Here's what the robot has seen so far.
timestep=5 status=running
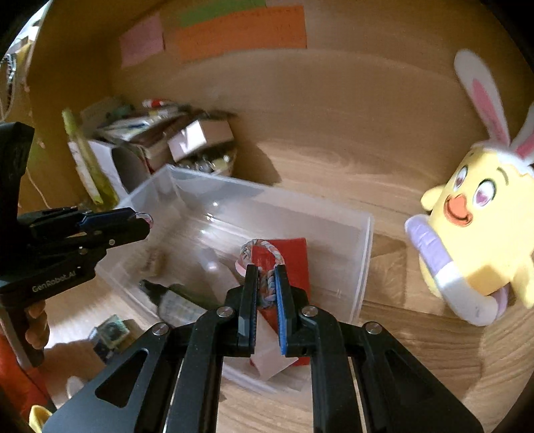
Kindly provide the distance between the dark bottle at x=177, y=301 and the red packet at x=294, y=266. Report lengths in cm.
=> ~11.1 cm.
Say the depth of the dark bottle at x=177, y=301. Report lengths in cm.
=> ~14.8 cm.
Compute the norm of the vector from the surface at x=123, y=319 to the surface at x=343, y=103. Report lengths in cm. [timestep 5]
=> ~36.8 cm.
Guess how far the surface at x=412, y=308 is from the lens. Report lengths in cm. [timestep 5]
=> ~16.6 cm.
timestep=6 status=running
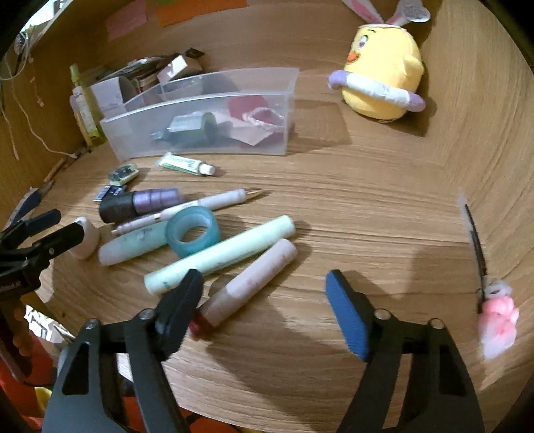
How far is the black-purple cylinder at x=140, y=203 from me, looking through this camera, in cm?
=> ~15.9 cm.
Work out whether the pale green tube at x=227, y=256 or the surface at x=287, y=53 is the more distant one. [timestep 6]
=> The surface at x=287, y=53.
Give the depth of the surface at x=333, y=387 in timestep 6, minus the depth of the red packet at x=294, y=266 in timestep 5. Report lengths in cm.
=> -11.2 cm.
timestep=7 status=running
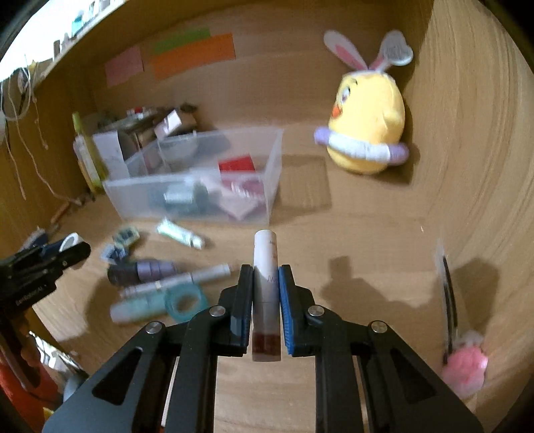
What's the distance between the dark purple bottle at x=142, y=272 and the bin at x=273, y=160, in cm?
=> ~19.0 cm.
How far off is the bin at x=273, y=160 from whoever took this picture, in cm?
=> ~22.7 cm.
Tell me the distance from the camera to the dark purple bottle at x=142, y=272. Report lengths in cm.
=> ~18.5 cm.
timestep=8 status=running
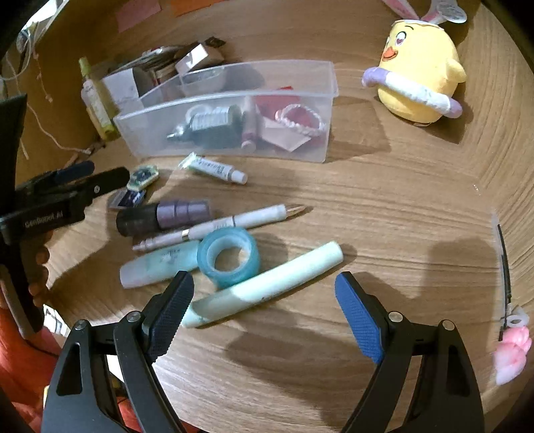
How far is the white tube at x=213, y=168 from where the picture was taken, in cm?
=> ~18.6 cm.
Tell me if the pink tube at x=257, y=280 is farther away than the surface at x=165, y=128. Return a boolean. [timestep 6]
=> False
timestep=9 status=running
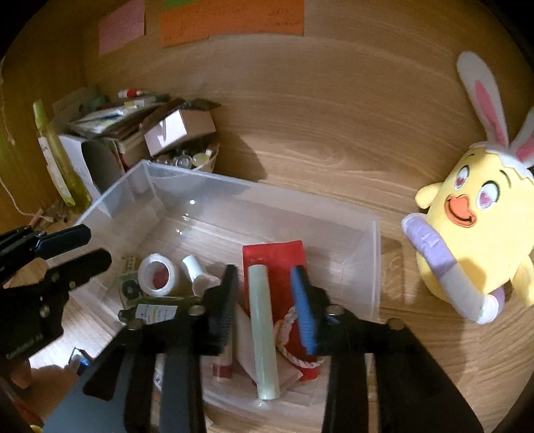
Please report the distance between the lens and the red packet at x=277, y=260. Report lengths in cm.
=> ~17.8 cm.
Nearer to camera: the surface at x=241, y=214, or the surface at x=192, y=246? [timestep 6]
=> The surface at x=192, y=246.
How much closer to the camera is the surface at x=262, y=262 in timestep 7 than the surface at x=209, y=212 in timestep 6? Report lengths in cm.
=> 2.9 cm.
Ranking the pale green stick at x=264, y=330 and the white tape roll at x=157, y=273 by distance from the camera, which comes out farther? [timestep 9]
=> The white tape roll.
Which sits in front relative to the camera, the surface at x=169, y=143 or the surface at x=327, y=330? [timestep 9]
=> The surface at x=327, y=330.
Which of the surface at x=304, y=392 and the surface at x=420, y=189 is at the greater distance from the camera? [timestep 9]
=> The surface at x=420, y=189.
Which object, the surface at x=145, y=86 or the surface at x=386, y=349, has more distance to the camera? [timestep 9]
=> The surface at x=145, y=86.
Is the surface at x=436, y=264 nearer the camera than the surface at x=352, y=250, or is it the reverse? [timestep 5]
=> The surface at x=436, y=264.
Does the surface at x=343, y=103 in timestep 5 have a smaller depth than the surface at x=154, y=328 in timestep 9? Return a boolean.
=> False
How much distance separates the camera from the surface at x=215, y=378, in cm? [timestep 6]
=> ~8.9 cm.
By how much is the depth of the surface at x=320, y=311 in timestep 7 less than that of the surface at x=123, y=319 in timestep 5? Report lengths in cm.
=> 10.4 cm.
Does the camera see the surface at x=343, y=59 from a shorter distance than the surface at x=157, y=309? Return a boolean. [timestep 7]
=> False
